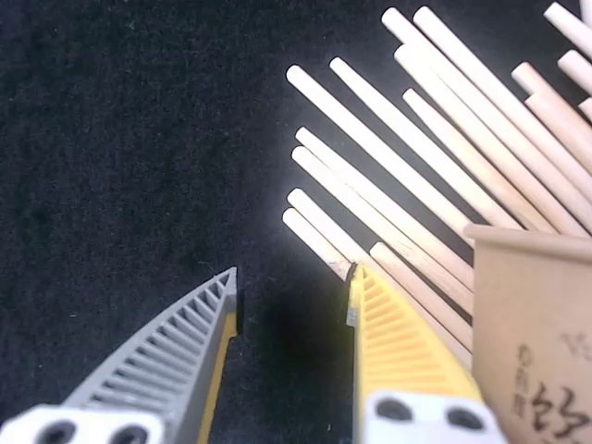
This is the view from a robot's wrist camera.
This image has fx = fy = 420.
Does the point at (x=483, y=412) sit beyond the 30 mm mark from the camera? Return a boolean.
Answer:
true
Which one is closer up, the point at (x=57, y=58) or the point at (x=456, y=416)?
Answer:
the point at (x=456, y=416)
Along the viewing direction, how far away is the point at (x=83, y=124) (millimeters)?
Answer:
168 mm
How much distance separates the camera from the point at (x=461, y=388) (millimeters)?
Answer:
80 mm
Estimate depth: the point at (x=50, y=166). Report lengths in millimeters.
Answer:
167 mm
What's the distance to the point at (x=391, y=320) from the camera position (millimeters)?
Answer:
103 mm
Give an estimate of the distance between the point at (x=57, y=58) and the point at (x=50, y=166). Report lengths in millimeters.
Answer:
46 mm
